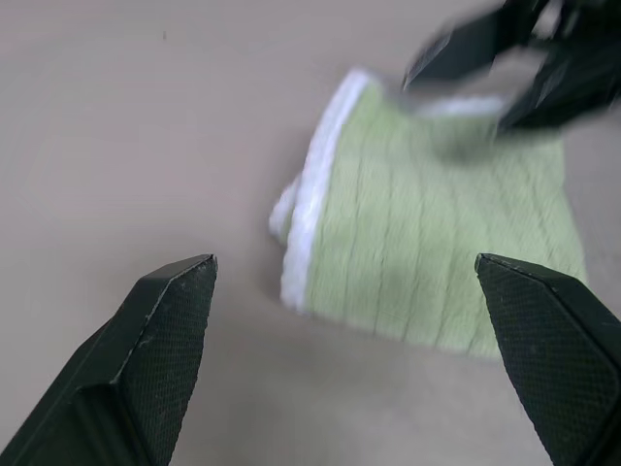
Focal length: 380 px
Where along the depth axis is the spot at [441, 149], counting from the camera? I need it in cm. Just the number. 20.6
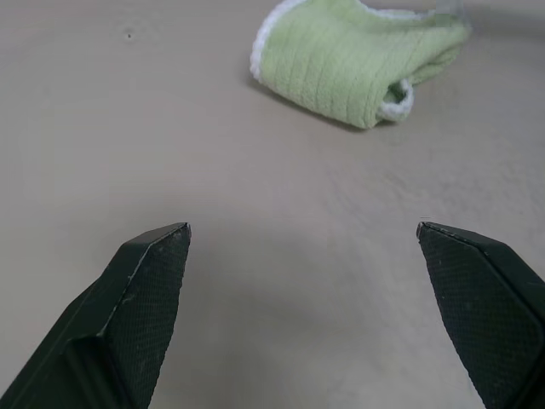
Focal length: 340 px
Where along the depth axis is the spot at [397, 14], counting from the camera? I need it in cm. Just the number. 25.3
